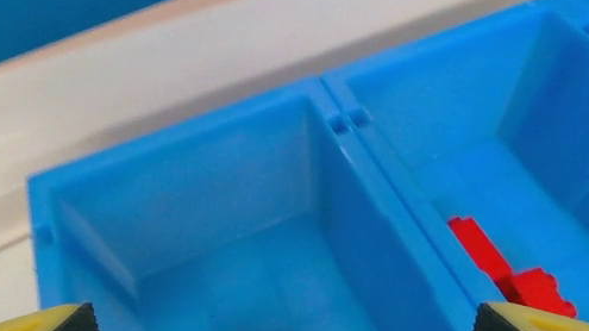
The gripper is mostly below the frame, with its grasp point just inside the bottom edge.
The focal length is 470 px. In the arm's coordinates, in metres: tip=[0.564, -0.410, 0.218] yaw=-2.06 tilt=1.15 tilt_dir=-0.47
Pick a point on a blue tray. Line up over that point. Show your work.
Blue tray: pixel (246, 255)
Going straight down, the gripper lands: below the image
Gap right in the image: about -0.032 m
Gap up in the image: about 0.109 m
Image right, in the arm's axes = (cos(yaw), sin(yaw)) = (cos(-2.06), sin(-2.06)) = (-0.470, -0.883)
Image up, in the arm's axes = (-sin(yaw), cos(yaw)) = (0.883, -0.470)
Move = gap right * image right + gap up * image up = -0.032 * (-0.470, -0.883) + 0.109 * (0.883, -0.470) = (0.111, -0.023) m
New position = tip + move = (0.564, -0.410) + (0.111, -0.023) = (0.675, -0.433) m
Length of the move = sqrt(0.111^2 + (-0.023)^2) = 0.113 m
Already lined up (within 0.02 m)? 0.113 >= 0.02, so no
